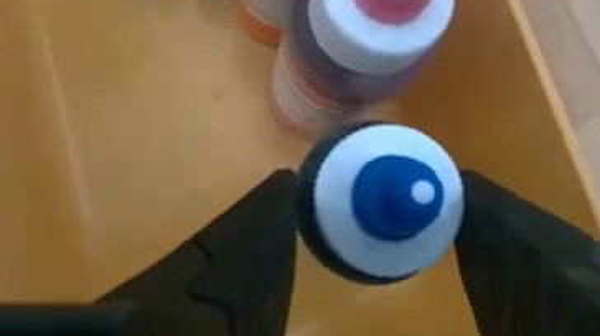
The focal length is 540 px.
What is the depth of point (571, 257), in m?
0.071
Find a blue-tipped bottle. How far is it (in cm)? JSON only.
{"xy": [378, 201], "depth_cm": 8.5}
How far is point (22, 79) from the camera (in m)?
0.177
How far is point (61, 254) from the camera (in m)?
0.163
